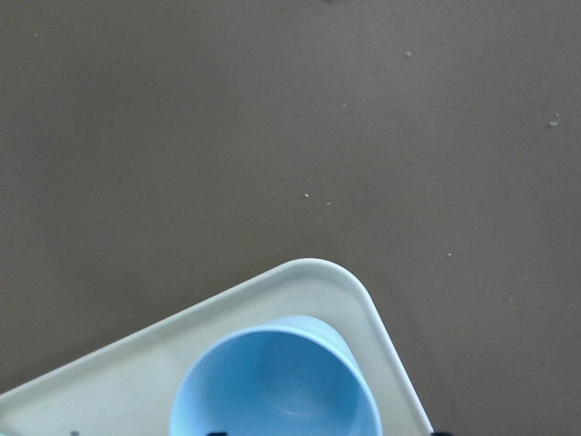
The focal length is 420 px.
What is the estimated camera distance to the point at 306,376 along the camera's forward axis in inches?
8.90

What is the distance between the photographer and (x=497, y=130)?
0.223 metres

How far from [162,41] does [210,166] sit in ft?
0.273

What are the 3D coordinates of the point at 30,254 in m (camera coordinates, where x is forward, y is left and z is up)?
(0.260, 0.162, -0.024)

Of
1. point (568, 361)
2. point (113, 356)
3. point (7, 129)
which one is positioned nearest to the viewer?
point (568, 361)

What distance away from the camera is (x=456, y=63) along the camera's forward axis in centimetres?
22.8

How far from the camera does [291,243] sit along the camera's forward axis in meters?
0.236

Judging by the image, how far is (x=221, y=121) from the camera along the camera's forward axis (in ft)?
0.808

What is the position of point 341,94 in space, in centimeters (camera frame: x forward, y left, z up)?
(23.6, -2.8, 6.9)

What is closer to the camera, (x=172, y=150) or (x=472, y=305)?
(x=472, y=305)

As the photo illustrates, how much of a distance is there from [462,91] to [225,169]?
138 millimetres

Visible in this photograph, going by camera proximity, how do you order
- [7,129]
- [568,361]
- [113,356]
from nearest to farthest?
[568,361] → [113,356] → [7,129]

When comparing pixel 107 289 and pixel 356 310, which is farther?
pixel 107 289

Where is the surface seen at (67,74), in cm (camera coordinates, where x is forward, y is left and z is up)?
(26.3, 14.1, 8.9)

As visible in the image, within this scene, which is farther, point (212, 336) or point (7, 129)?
point (7, 129)

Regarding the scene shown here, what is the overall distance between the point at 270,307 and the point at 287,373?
3.6 centimetres

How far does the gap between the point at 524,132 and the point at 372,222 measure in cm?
9.2

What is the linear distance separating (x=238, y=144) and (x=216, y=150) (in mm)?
13

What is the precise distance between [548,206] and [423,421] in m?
0.129

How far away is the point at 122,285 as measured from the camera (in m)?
0.250

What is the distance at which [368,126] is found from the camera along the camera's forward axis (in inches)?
9.19

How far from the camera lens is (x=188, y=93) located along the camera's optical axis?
0.250 metres

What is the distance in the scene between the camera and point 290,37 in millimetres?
243
